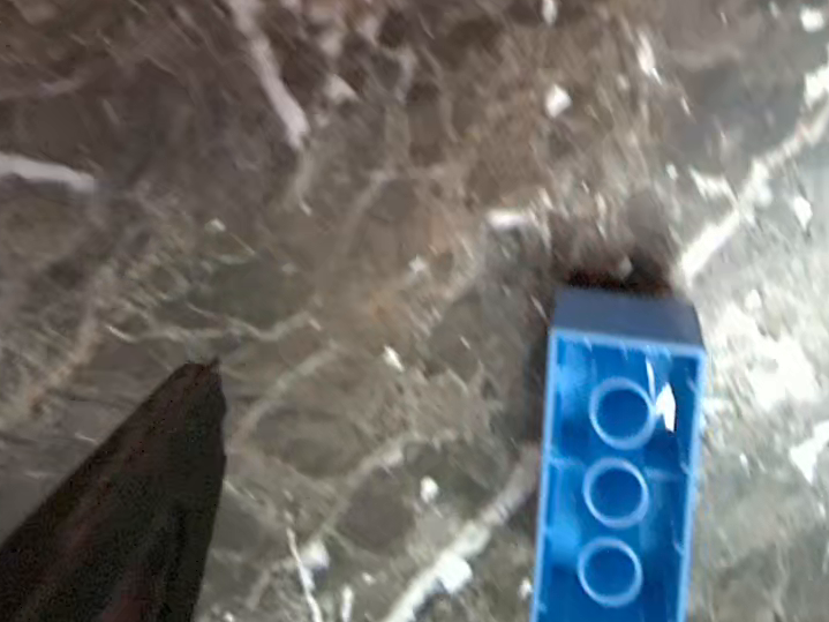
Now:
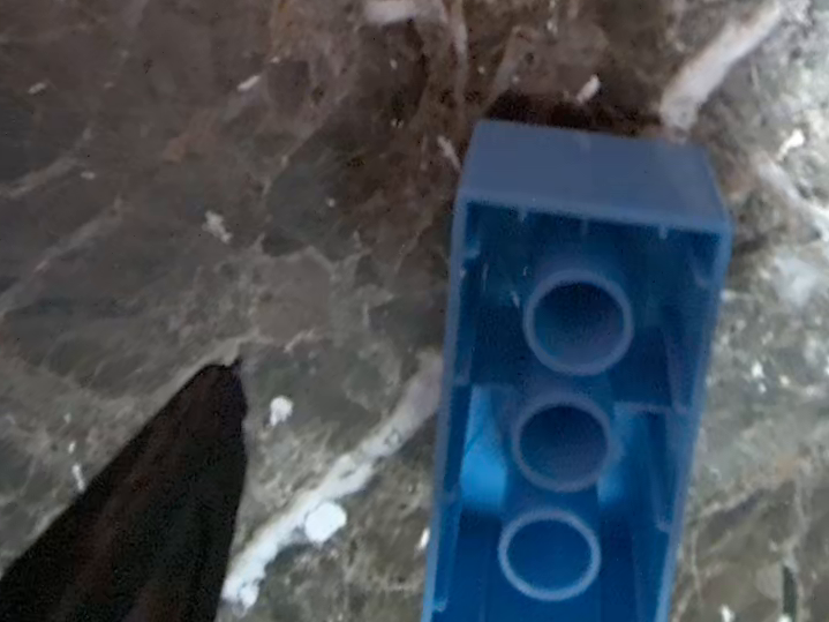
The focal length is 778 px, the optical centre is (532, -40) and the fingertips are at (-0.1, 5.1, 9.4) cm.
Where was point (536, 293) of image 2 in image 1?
[596, 395]
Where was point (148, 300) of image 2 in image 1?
[346, 409]
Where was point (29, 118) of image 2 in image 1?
[282, 288]
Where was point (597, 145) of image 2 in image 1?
[630, 301]
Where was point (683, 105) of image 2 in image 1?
[683, 276]
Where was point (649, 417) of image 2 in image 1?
[669, 483]
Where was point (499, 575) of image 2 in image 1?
[579, 586]
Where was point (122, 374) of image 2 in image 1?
[327, 462]
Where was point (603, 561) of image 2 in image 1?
[644, 577]
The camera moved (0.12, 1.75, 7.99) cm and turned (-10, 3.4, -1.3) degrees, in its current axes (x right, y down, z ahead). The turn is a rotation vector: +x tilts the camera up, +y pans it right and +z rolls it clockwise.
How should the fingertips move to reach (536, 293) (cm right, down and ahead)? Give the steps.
In image 1: (596, 395)
Lens distortion: small, but non-square pixels can throw off triangulation
Estimated depth ≈ 9.2 cm
Right of the camera ≈ 0.1 cm
Down from the camera ≈ 3.7 cm
Offset = (right, down, depth) - fingertips = (0.1, 3.7, 9.2) - (-0.1, 5.1, 9.4) = (0.2, -1.4, -0.2) cm
Between the fingers? maybe
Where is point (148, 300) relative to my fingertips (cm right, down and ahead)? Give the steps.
In image 1: (346, 409)
Lens distortion: small
Without the rotation = (346, 409) rotated by (10, -3.4, 1.3) degrees = (305, 244)
Disparity in x = 305 - 148 = 157 px
Pixels from centre = 305 - 532 = -227 px
Depth = (focal length × move right - pixels from centre × move ahead) / disparity = (778 × 0.12 - (-227) × 7.99) / 157 = (93.36 - (-1813.73)) / 157 = 1907.09 / 157 = 12.1 cm
Right of the camera ≈ -6.0 cm
Down from the camera ≈ 4.9 cm
Offset = (right, down, depth) - fingertips = (-6.0, 4.9, 12.1) - (-0.1, 5.1, 9.4) = (-5.9, -0.2, 2.7) cm
Between the fingers? no
